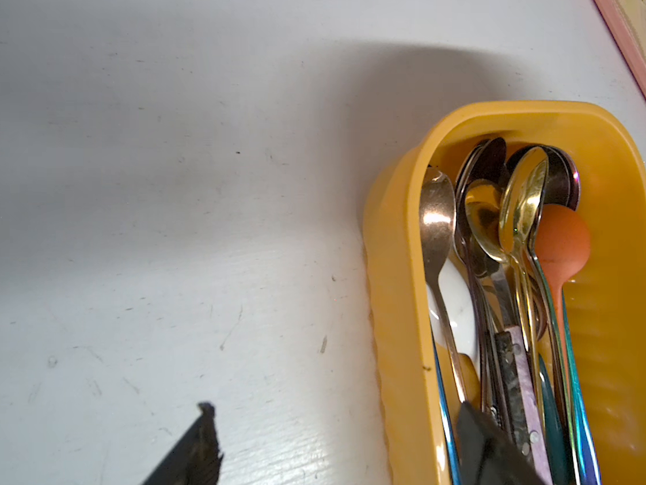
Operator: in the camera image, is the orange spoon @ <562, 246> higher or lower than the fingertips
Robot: In the camera image, the orange spoon @ <562, 246> appears higher than the fingertips.
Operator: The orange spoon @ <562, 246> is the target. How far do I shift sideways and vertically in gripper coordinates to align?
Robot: It's 133 millimetres right and 34 millimetres down.
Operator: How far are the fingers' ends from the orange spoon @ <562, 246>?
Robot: Around 191 millimetres, I'd say.
